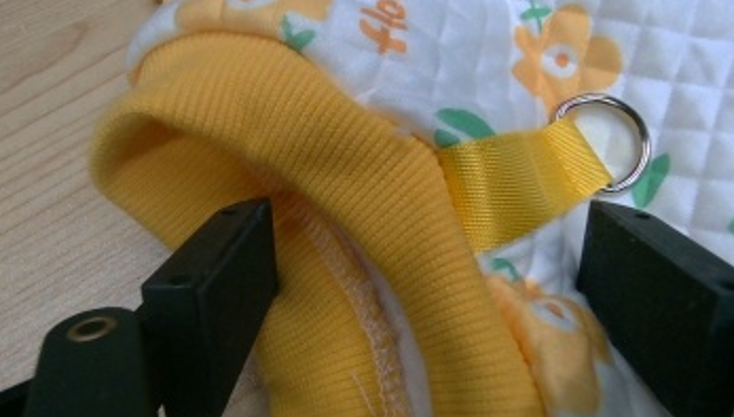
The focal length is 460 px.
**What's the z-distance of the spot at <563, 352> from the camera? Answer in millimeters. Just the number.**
66

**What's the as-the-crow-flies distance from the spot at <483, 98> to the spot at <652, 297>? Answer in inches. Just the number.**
1.8

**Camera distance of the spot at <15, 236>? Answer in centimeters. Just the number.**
11.1

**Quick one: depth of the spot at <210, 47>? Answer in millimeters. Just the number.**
85

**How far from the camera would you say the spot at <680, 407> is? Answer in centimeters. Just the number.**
6.2

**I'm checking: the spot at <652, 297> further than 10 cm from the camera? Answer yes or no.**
no

